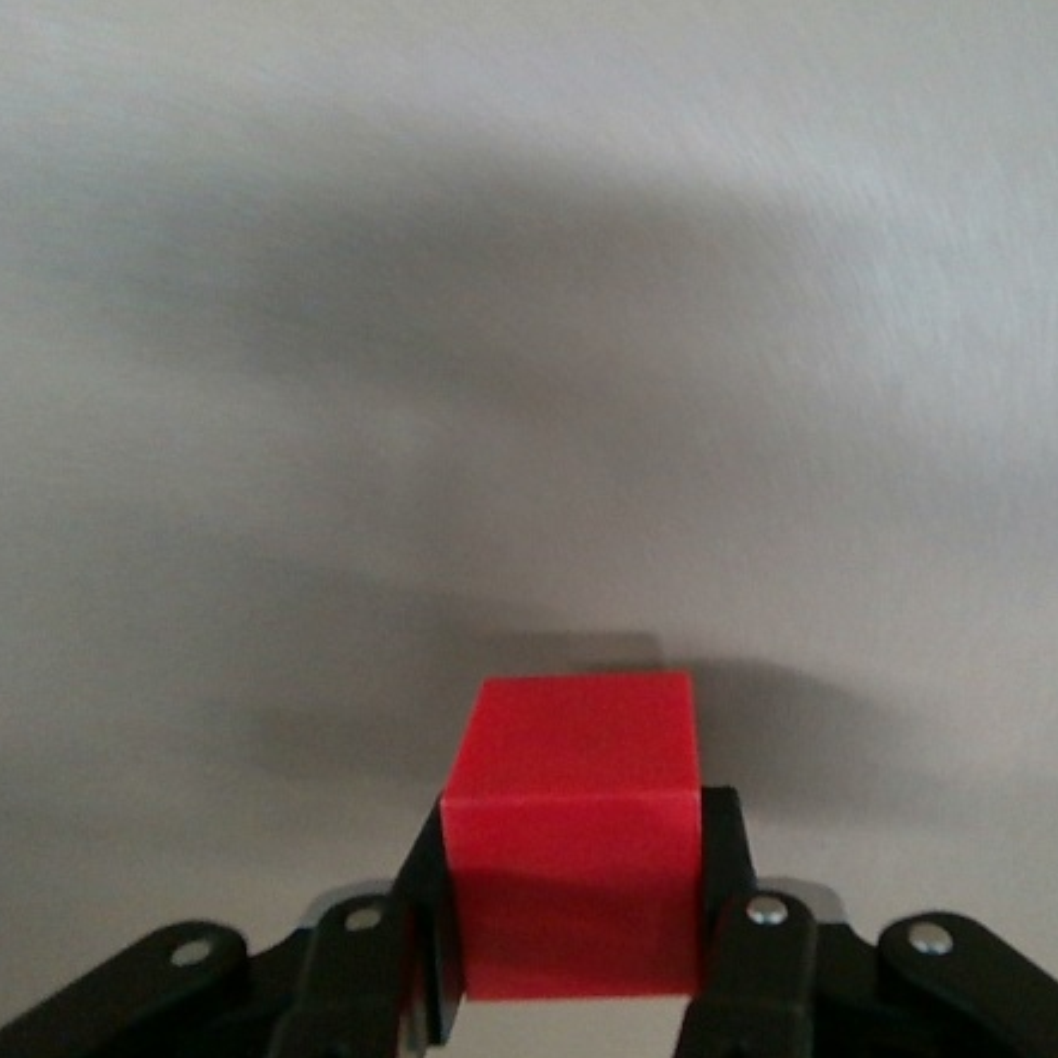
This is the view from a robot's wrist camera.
### The red cube: how wide?
a) 3 cm
b) 2 cm
a) 3 cm

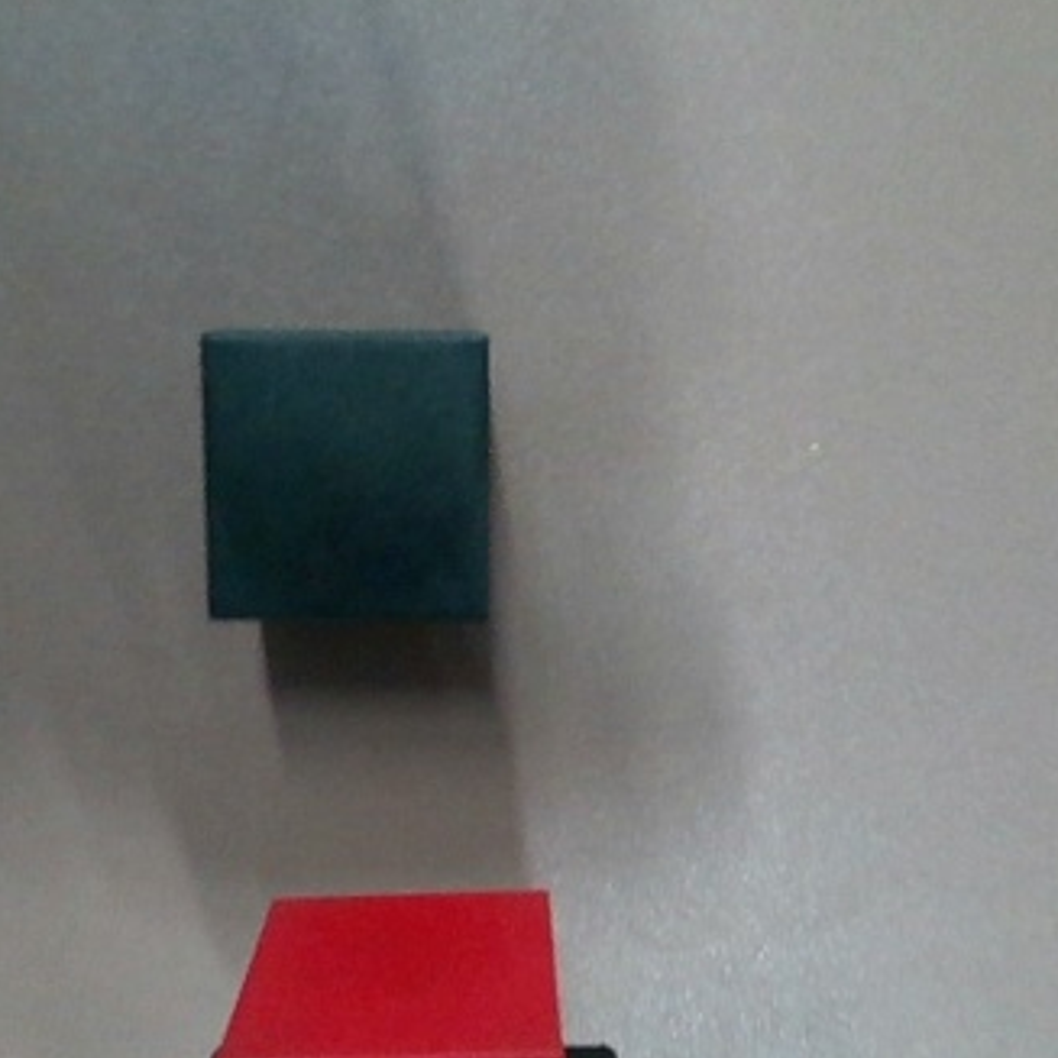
### The matte black cube: how wide?
a) 3 cm
b) 2 cm
a) 3 cm

